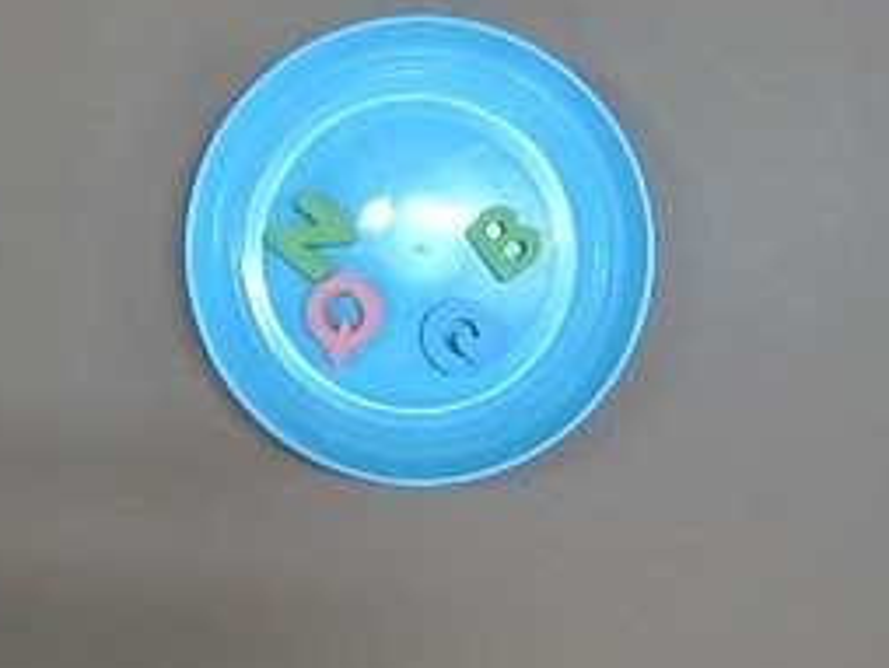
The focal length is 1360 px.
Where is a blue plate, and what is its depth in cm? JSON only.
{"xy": [421, 211], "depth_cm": 58.7}
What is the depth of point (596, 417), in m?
0.60
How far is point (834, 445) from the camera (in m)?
0.60
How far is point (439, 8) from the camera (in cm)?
59.2
